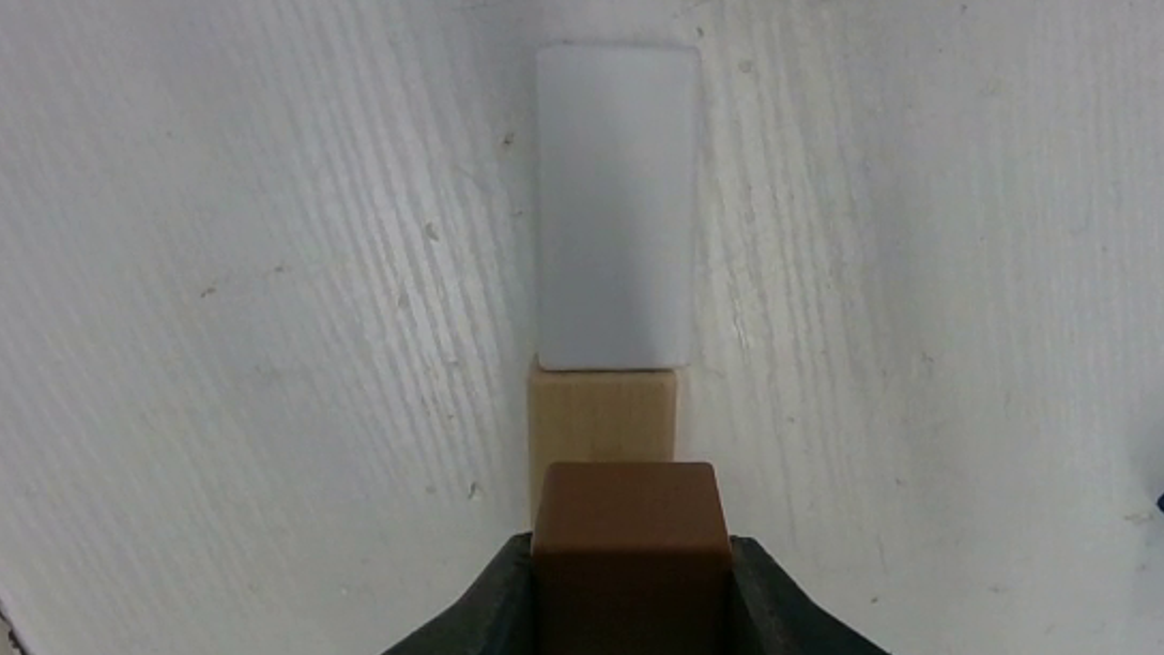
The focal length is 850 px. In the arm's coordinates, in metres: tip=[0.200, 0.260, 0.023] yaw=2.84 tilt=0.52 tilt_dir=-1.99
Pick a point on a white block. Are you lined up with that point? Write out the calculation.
White block: pixel (617, 105)
Where the gripper would land: (638, 532)
Gap right in the image ≈ -0.001 m
Gap up in the image ≈ 0.072 m
Image right, in the arm's axes = (cos(yaw), sin(yaw)) = (cos(2.84), sin(2.84)) = (-0.955, 0.297)
Image up, in the arm's axes = (-sin(yaw), cos(yaw)) = (-0.297, -0.955)
Move = gap right × image right + gap up × image up = -0.001 × (-0.955, 0.297) + 0.072 × (-0.297, -0.955) = (-0.020, -0.069) m
New position = tip + move = (0.200, 0.260) + (-0.020, -0.069) = (0.180, 0.191) m
Distance to move = √((-0.020)² + (-0.069)²) = 0.072 m
Lined up (within 0.02 m)? 0.072 ≥ 0.02, so no
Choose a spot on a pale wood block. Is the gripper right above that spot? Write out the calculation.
Pale wood block: pixel (589, 416)
Where the gripper would land: (638, 532)
Gap right in the image ≈ -0.008 m
Gap up in the image ≈ 0.012 m
Image right, in the arm's axes = (cos(yaw), sin(yaw)) = (cos(2.84), sin(2.84)) = (-0.955, 0.297)
Image up, in the arm's axes = (-sin(yaw), cos(yaw)) = (-0.297, -0.955)
Move = gap right × image right + gap up × image up = -0.008 × (-0.955, 0.297) + 0.012 × (-0.297, -0.955) = (0.004, -0.014) m
New position = tip + move = (0.200, 0.260) + (0.004, -0.014) = (0.204, 0.246) m
Distance to move = √(0.004² + (-0.014)²) = 0.015 m
Lined up (within 0.02 m)? 0.015 < 0.02, so yes
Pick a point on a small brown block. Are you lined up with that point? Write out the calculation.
Small brown block: pixel (632, 536)
Where the gripper would land: (638, 532)
Gap right in the image ≈ -0.002 m
Gap up in the image ≈ 0.011 m
Image right, in the arm's axes = (cos(yaw), sin(yaw)) = (cos(2.84), sin(2.84)) = (-0.955, 0.297)
Image up, in the arm's axes = (-sin(yaw), cos(yaw)) = (-0.297, -0.955)
Move = gap right × image right + gap up × image up = -0.002 × (-0.955, 0.297) + 0.011 × (-0.297, -0.955) = (-0.001, -0.011) m
New position = tip + move = (0.200, 0.260) + (-0.001, -0.011) = (0.199, 0.249) m
Distance to move = √((-0.001)² + (-0.011)²) = 0.011 m
Lined up (within 0.02 m)? 0.011 < 0.02, so yes
